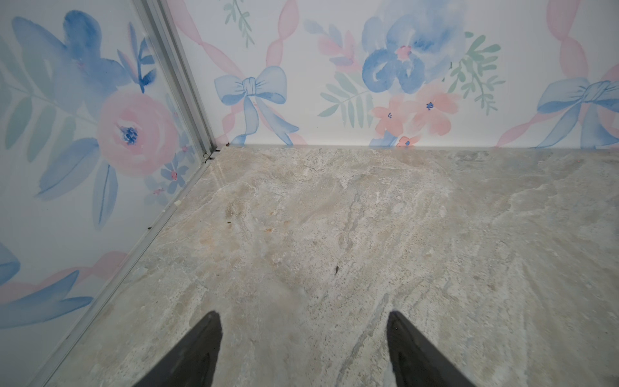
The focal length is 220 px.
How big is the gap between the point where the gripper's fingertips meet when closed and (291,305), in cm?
13.2

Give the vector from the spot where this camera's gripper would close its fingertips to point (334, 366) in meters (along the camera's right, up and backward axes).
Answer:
(0.024, -0.081, -0.084)

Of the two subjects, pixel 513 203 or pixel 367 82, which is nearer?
pixel 513 203

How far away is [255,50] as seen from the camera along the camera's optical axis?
373mm

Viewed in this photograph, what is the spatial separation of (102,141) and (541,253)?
0.55 meters

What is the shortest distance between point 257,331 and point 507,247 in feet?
0.93

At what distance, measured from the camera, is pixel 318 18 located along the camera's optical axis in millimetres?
338

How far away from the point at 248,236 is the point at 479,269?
10.47 inches

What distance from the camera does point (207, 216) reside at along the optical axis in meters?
0.31

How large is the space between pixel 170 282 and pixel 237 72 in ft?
1.12

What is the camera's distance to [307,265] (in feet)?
0.81

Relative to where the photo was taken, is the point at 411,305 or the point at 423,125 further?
the point at 423,125

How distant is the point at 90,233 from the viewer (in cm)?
27.7

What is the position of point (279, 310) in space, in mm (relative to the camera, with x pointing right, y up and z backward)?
(-25, -105, -214)

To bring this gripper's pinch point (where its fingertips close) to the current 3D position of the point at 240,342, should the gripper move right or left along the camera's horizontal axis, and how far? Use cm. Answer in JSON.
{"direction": "left", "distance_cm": 5.9}

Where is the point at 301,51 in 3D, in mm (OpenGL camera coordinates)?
(-6, 231, -367)

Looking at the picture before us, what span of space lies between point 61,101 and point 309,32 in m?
0.34

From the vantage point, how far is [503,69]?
0.34 meters

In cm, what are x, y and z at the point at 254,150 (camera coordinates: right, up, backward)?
(-10.2, 8.6, -43.1)

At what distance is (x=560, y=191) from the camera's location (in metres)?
0.30

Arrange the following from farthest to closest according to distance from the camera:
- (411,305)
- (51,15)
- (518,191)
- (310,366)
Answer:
1. (518,191)
2. (51,15)
3. (411,305)
4. (310,366)

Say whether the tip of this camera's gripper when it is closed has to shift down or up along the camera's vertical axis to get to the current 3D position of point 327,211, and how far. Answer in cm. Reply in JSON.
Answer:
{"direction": "up", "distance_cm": 3.1}

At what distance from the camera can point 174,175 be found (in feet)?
1.35

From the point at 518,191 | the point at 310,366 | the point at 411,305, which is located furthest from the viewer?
the point at 518,191

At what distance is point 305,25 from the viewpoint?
1.133 ft

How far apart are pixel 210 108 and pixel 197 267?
12.63 inches

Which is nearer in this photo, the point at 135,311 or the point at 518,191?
the point at 135,311
